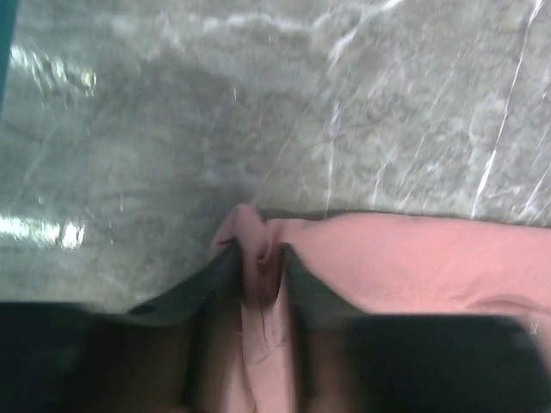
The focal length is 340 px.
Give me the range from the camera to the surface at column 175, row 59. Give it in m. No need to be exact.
0.14 meters

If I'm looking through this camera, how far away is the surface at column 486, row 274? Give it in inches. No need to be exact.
10 inches

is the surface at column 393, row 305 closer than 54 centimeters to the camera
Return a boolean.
True

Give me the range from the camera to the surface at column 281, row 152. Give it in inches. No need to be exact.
7 inches

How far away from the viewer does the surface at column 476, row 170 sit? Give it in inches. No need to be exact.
9 inches

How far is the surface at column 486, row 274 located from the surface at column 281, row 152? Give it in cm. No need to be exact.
20 centimeters

